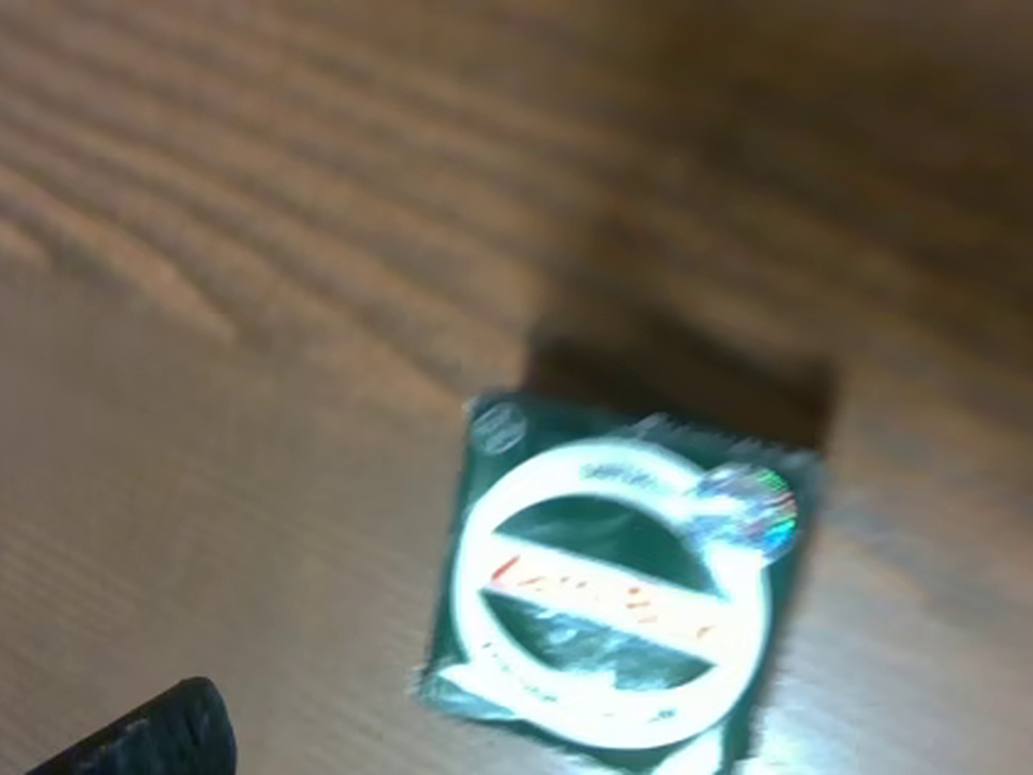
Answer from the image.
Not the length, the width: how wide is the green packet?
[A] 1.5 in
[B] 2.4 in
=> B
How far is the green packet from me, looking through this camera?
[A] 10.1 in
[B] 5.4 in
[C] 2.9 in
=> B
